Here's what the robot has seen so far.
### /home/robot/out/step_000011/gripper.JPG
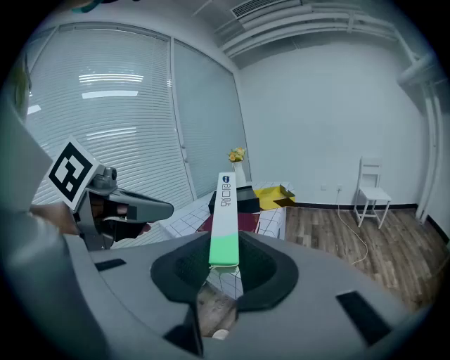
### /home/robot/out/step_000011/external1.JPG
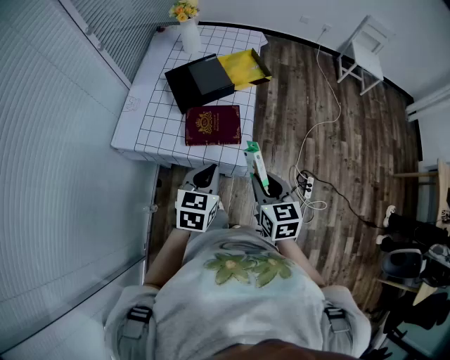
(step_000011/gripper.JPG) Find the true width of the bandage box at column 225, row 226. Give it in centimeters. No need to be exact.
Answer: 2 cm
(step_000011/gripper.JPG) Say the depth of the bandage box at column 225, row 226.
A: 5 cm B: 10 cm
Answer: B
